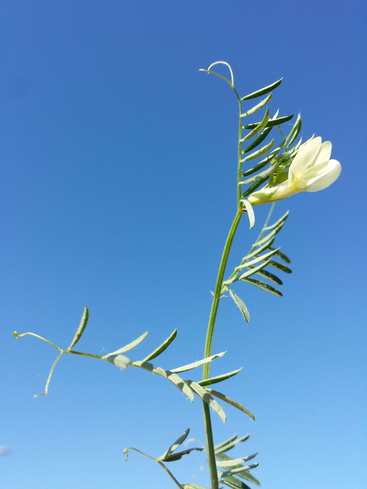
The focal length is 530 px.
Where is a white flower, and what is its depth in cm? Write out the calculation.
Pixel: (303, 173)
Endpoints: (252, 205), (330, 153)
Apparent size = sqrt((330 - 252)^2 + (205 - 153)^2) = 94 px
Actual size: about 2.8 cm
Depth = focal length * actual size / apparent size = 530 * 2.8 / 94 = 15.8 cm
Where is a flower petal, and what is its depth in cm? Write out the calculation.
Pixel: (304, 158)
Endpoints: (288, 182), (320, 137)
Apparent size = sqrt((320 - 288)^2 + (182 - 137)^2) = 55 px
Actual size: about 1.6 cm
Depth = focal length * actual size / apparent size = 530 * 1.6 / 55 = 15.4 cm
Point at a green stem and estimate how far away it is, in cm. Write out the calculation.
Pixel: (219, 291)
Endpoints: (202, 379), (238, 210)
Apparent size = sqrt((238 - 202)^2 + (379 - 210)^2) = 173 px
Actual size: about 5.2 cm
Depth = focal length * actual size / apparent size = 530 * 5.2 / 173 = 15.9 cm
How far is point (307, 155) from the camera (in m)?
0.16
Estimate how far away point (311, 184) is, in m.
0.16
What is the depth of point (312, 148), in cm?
15.8
